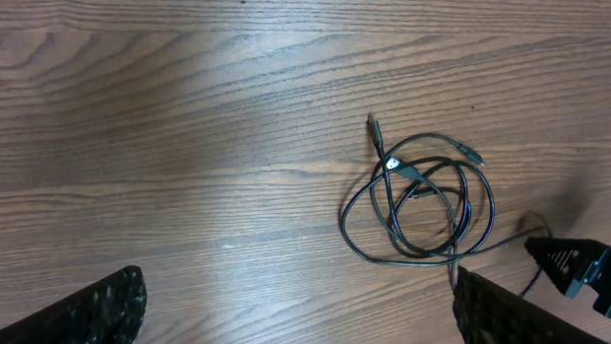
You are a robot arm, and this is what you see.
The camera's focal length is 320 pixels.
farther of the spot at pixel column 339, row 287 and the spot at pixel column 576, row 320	The spot at pixel column 576, row 320
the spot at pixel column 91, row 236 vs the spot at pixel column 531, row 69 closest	The spot at pixel column 91, row 236
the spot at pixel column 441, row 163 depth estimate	0.359 m
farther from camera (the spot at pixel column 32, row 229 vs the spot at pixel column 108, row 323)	The spot at pixel column 32, row 229
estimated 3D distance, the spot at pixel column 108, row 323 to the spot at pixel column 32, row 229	0.275 m
